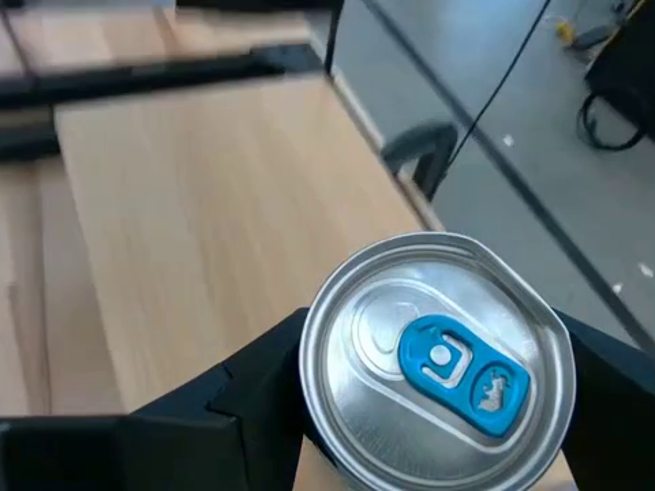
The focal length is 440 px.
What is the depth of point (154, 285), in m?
0.24
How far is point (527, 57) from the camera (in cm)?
223.9
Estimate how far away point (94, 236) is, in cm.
24.8
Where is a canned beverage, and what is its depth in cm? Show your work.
Position in the image: (438, 381)
Opposite edges: (299, 360), (572, 360)
Span in the image = 572 - 299 = 273 px
Actual span ≈ 5.1 cm
Depth = focal length · actual span / span in the image = 440 · 5.1 / 273 = 8.2 cm
